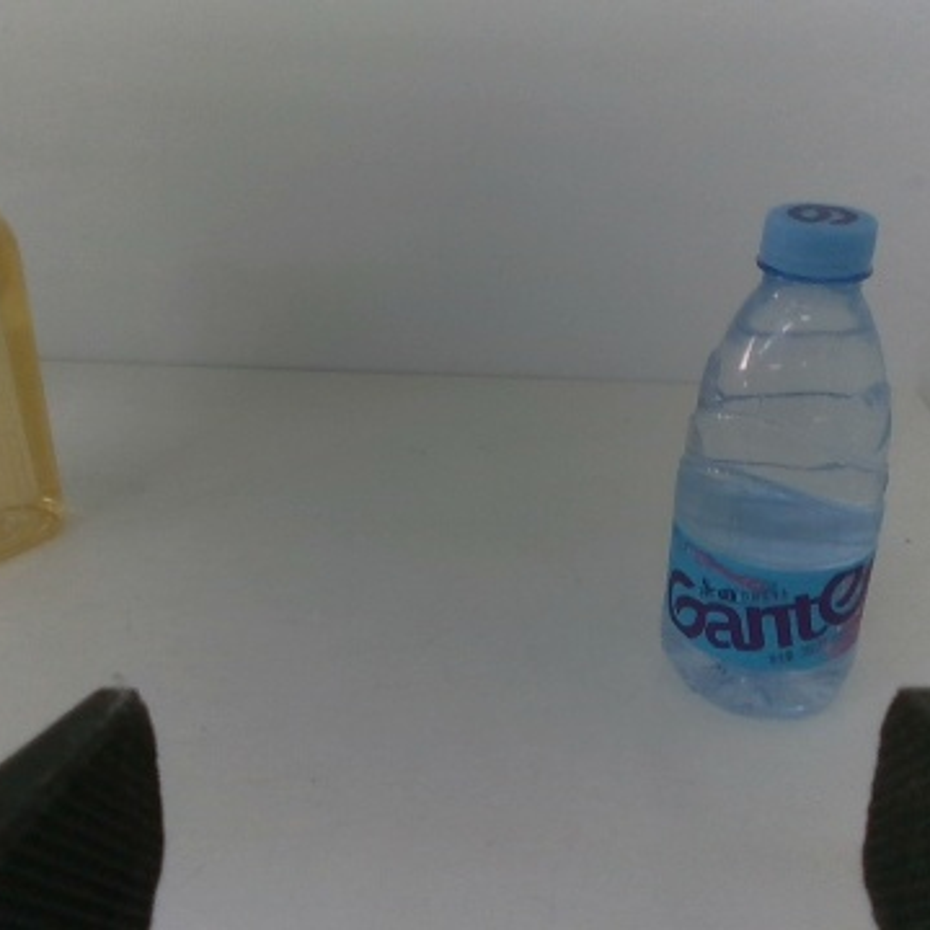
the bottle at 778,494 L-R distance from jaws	Right: 92 millimetres
